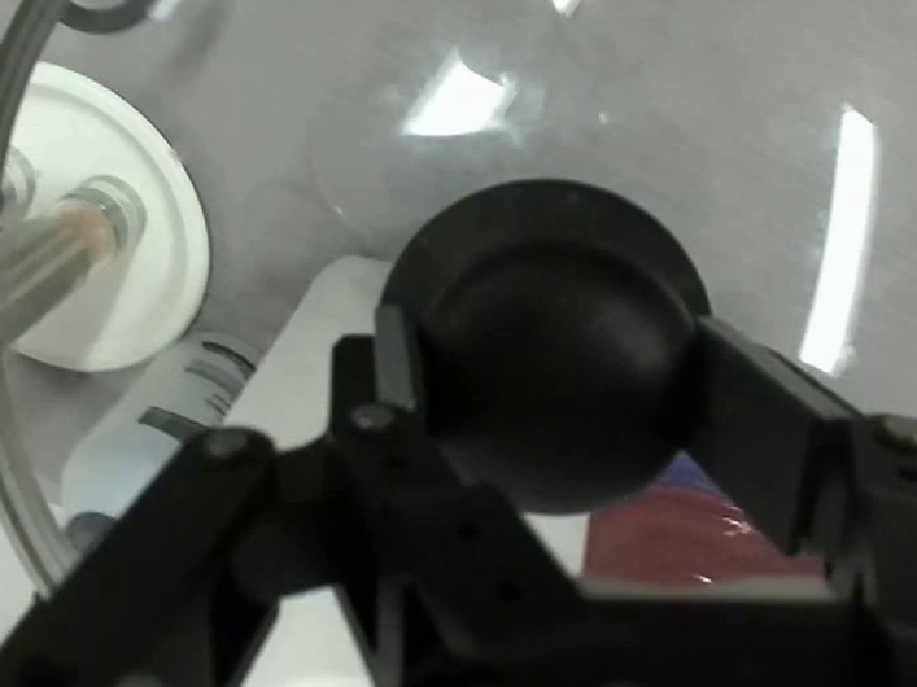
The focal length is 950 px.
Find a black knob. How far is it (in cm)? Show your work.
Pixel: (564, 314)
Edge pixels: (513, 182), (601, 507)
Size in pixels = √((601 − 513)² + (507 − 182)²) = 337 px
Physical size ≈ 6.0 cm
Depth = focal length × physical size / size in pixels = 950 × 6.0 / 337 = 16.9 cm
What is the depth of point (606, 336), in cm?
15.3
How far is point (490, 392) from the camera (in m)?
0.155
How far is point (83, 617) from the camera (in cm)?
9.0
